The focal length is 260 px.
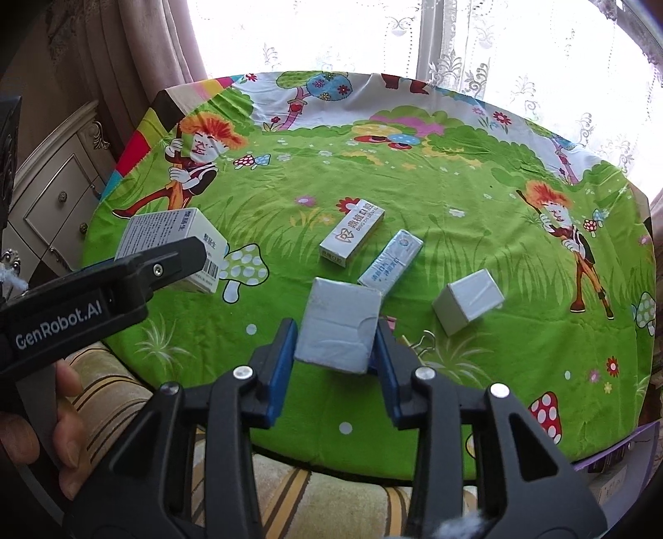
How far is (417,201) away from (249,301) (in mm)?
222

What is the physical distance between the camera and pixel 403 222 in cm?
27.4

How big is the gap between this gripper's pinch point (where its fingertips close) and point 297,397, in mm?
88

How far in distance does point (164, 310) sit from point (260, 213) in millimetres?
155

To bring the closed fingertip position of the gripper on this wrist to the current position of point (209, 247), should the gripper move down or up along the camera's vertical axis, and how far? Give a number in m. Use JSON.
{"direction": "up", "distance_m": 0.043}

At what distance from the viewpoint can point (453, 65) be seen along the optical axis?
1.337 ft

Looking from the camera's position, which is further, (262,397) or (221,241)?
(221,241)

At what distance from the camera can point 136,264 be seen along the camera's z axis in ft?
0.253

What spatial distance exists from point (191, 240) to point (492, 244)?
11.33 inches

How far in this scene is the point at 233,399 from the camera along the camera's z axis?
6.3cm

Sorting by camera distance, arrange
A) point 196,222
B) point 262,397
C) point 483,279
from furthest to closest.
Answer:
point 483,279, point 196,222, point 262,397

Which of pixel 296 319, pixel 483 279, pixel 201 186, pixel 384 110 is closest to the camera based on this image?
pixel 483 279

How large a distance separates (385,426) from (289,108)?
53.4 centimetres

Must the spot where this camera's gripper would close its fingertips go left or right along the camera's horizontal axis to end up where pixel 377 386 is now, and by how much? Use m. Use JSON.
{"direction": "right", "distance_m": 0.031}

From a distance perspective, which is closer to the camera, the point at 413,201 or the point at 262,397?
the point at 262,397

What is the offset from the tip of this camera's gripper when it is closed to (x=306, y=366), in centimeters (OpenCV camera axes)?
(-2.4, 4.9, 5.9)

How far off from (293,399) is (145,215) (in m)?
0.169

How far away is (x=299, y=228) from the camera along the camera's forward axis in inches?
10.74

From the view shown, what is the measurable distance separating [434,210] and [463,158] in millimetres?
156

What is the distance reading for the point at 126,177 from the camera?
0.859ft

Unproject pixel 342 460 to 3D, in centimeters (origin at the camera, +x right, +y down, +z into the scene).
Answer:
(0.5, 14.8, 14.3)

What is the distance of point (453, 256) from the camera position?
245mm

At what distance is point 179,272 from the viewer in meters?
0.104

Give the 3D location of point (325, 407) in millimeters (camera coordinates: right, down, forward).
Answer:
(-8, 113, 168)

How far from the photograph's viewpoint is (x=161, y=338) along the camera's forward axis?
198 mm

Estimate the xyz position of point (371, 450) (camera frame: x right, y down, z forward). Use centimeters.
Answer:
(2.6, 14.2, 14.7)
